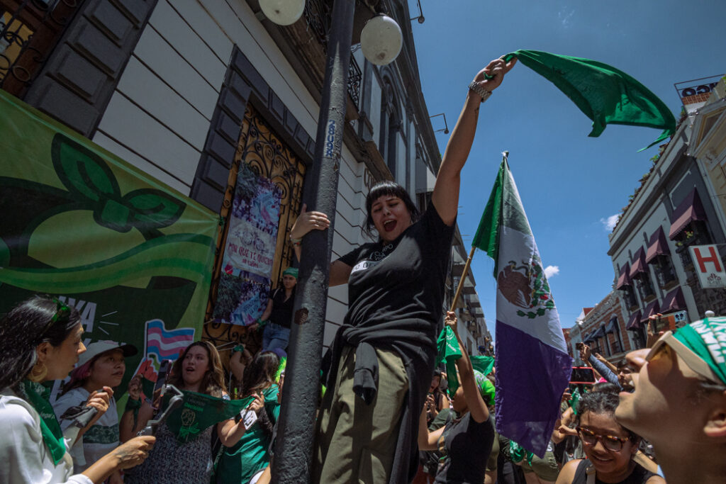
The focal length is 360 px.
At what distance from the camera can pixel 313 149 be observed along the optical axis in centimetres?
647

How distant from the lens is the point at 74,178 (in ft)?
9.12

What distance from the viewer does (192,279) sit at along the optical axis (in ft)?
12.2

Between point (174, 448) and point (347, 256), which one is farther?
point (174, 448)

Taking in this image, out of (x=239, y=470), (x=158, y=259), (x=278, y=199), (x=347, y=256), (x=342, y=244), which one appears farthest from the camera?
(x=342, y=244)

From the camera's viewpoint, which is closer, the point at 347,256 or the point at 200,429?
the point at 347,256

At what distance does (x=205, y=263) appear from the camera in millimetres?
3904

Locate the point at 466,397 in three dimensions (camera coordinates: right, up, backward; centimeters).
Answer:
(70, -104, -244)

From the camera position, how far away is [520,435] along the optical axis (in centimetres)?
205

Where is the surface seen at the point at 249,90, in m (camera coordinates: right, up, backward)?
(-1.55, 2.06, -4.96)

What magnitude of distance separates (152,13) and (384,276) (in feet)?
12.9

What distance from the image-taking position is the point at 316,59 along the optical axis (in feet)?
20.9

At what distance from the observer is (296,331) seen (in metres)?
1.34

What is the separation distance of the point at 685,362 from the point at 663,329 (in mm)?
2296

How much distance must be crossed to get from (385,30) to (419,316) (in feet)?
8.30

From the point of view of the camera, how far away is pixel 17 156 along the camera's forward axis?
2.43m

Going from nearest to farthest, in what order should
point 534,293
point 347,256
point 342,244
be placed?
point 347,256
point 534,293
point 342,244

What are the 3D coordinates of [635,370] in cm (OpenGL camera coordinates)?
(81, -38, -108)

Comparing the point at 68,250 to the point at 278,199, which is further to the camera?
the point at 278,199

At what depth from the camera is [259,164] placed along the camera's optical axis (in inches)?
212

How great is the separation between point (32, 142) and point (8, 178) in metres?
0.32

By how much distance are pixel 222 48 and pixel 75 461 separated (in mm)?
4461

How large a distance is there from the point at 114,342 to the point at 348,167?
5629mm
